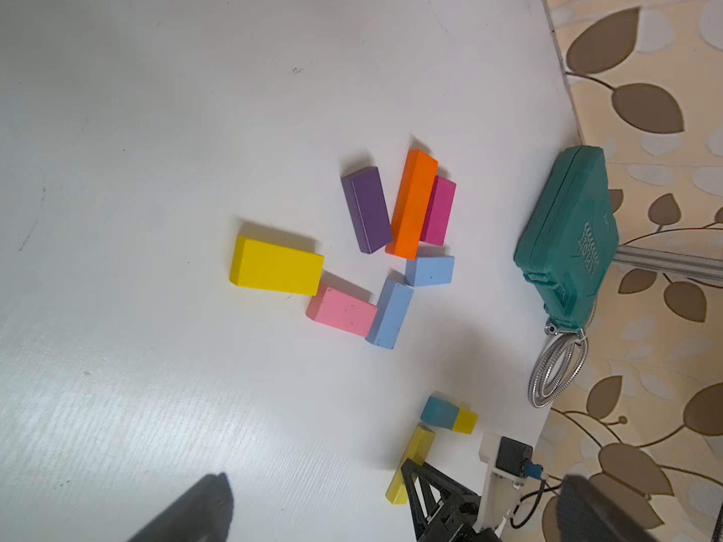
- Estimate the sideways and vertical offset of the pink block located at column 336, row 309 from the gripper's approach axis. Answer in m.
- Left 0.047 meters and down 0.043 meters
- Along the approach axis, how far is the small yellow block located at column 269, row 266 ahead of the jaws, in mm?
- 152 millimeters
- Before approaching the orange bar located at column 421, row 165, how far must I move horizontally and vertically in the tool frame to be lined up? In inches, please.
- Right 0.9 inches and up 2.0 inches
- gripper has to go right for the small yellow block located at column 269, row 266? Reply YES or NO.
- NO
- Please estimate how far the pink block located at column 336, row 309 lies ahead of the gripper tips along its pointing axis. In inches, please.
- 7.2 inches
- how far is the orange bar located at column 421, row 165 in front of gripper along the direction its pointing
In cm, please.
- 25.6 centimeters
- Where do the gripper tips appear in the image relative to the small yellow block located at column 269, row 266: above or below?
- Below
